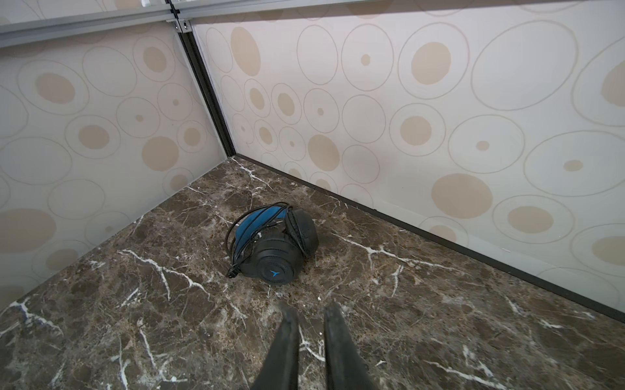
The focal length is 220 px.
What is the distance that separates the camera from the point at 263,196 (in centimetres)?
64.9

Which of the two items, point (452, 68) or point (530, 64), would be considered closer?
point (530, 64)

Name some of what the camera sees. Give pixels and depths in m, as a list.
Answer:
- black headphones [273, 243]: 0.405 m
- black frame post [206, 94]: 0.730 m

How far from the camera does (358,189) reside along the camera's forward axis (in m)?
0.603

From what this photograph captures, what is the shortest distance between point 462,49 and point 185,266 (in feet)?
2.128

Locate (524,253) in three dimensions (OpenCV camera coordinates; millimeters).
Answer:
(415, 113, 428)

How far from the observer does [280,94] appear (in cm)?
58.0

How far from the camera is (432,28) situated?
0.326 m

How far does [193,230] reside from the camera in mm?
581

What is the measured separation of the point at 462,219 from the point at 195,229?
0.643 m

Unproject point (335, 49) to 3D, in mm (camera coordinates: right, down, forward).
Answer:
(46, -262, 429)

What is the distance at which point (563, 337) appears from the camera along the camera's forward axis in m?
0.344

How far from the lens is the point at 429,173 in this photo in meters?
0.458

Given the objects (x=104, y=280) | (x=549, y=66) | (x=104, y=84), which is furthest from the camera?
(x=104, y=84)

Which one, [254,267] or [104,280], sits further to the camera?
[104,280]

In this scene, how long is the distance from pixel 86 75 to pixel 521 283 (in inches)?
39.96

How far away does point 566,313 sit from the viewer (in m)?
0.366

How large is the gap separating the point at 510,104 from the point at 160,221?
803mm
